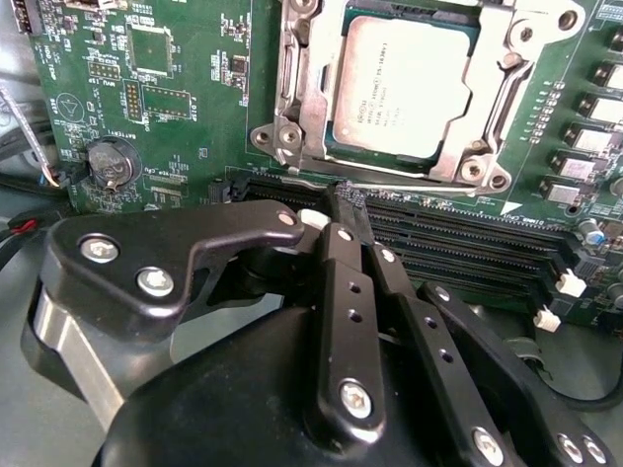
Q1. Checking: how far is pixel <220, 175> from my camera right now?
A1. 17.0 centimetres

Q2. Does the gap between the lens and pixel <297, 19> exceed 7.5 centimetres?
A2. yes

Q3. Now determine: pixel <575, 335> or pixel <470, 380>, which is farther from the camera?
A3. pixel <575, 335>

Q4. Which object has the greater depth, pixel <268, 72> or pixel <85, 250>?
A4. pixel <268, 72>

